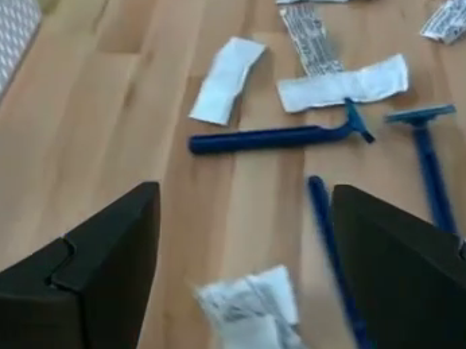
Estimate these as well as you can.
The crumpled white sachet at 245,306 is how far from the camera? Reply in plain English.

About 0.219 metres from the camera.

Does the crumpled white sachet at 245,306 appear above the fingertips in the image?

No.

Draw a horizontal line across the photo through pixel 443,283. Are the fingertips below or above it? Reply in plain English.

The fingertips appear above pixel 443,283 in the photo.

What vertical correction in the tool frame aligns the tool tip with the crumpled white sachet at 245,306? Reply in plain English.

Jog 0.101 metres down.

